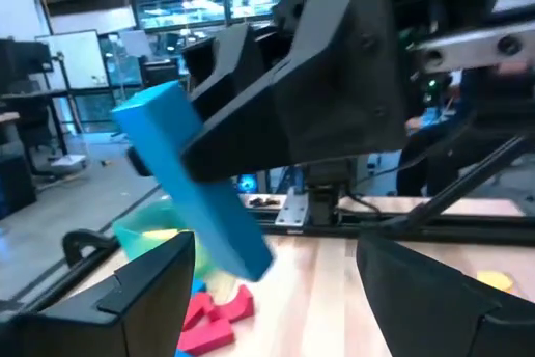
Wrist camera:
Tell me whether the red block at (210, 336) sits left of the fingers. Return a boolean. True
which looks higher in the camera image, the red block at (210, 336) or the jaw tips The jaw tips.
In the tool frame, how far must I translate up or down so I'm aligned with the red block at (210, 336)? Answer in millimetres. 235 mm down.
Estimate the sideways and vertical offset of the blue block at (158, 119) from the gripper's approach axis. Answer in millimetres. 38 mm to the left, 40 mm up.
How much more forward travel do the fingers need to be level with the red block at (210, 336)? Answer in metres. Roughly 0.21 m.
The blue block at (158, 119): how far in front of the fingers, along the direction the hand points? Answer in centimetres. Roughly 1 cm.
